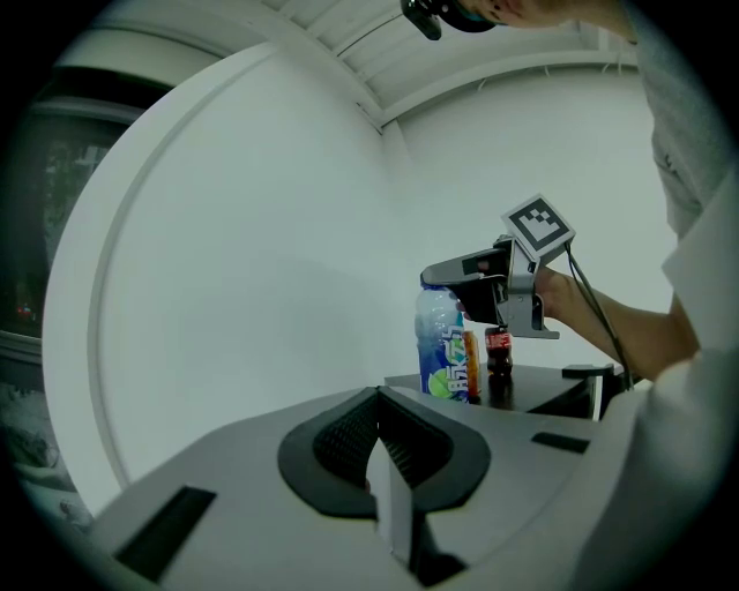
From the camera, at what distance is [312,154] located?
47.7 centimetres

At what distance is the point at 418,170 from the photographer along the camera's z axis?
0.896m

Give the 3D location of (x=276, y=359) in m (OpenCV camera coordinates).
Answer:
(-0.183, 0.125, 0.309)

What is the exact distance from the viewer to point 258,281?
0.309m

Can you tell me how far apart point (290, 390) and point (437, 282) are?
34.3 cm

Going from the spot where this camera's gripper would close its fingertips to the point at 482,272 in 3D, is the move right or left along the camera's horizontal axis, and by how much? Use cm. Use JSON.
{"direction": "right", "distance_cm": 12.5}

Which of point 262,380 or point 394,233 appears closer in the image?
point 262,380

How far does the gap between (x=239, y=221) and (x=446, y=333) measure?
419mm

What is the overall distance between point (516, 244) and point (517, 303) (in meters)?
0.064

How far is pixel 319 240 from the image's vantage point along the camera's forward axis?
45.0cm

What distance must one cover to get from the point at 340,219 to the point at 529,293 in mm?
526

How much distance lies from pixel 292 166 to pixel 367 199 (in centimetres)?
35.7

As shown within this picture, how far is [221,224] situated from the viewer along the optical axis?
10.28 inches

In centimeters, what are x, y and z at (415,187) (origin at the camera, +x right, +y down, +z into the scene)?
(25.7, -61.5, 87.4)

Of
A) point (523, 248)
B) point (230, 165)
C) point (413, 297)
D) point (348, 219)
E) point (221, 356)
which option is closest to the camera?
point (523, 248)

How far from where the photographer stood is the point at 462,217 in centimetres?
74.3

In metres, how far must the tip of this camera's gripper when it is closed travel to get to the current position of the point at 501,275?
0.174

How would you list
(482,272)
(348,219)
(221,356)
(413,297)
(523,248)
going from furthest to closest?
(413,297) > (348,219) > (221,356) > (482,272) > (523,248)

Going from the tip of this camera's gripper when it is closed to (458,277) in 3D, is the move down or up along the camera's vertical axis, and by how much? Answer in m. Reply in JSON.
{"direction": "up", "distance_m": 0.076}

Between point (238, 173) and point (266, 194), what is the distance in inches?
3.25

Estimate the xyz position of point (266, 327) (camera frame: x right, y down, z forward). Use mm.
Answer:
(-201, 60, 307)

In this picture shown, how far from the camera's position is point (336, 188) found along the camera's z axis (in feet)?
1.787

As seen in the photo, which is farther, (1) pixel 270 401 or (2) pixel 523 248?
(1) pixel 270 401

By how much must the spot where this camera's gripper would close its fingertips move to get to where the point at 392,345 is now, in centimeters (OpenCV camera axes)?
(7.4, 12.9, 51.5)

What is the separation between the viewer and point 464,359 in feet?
0.652

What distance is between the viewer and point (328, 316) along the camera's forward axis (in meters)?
0.431
